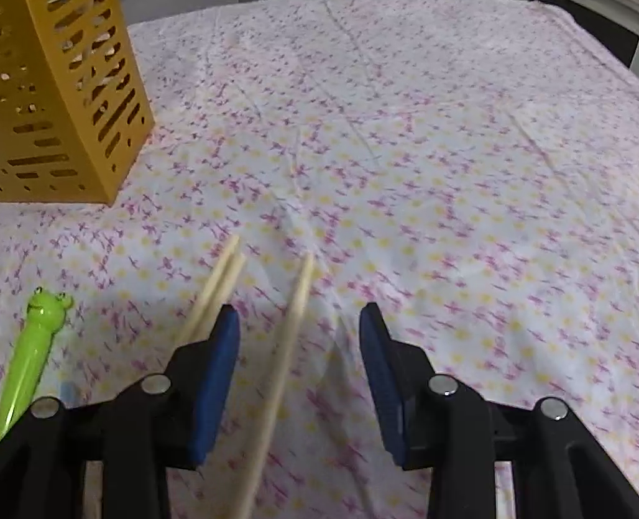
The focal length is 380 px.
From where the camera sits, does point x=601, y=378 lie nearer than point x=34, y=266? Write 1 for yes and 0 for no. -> 1
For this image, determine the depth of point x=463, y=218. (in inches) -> Maybe 6.6 in.
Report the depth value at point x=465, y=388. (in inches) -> Roughly 3.1 in.
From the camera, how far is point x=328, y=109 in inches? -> Depth: 8.6 in.
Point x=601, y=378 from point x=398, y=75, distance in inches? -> Around 8.7 in, point to point.
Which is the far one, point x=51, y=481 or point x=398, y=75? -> Point x=398, y=75 is the farther one.
